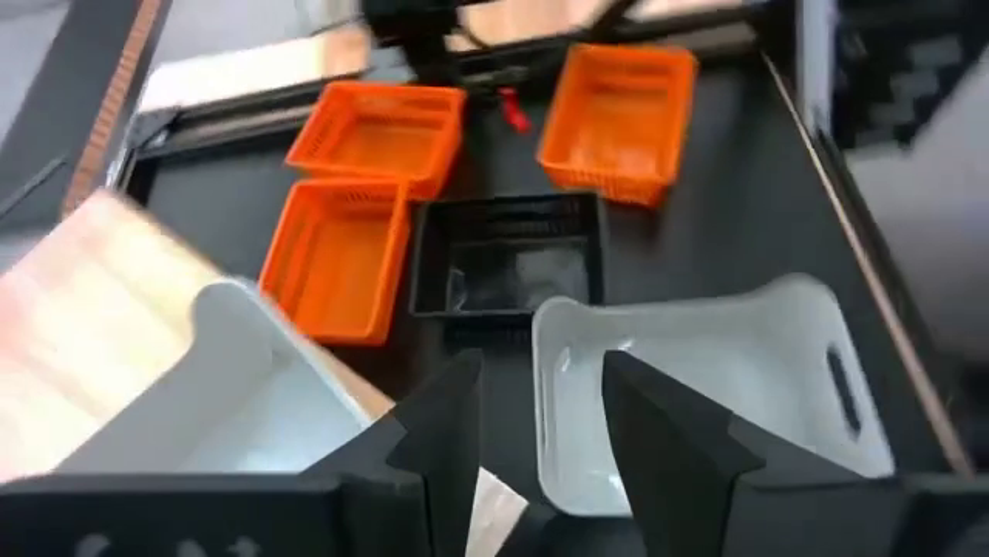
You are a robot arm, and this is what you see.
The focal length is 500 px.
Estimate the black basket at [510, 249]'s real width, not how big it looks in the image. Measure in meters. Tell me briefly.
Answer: I'd estimate 0.158 m.
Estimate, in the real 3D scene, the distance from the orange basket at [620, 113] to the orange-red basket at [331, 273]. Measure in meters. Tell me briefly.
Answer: Approximately 0.322 m.
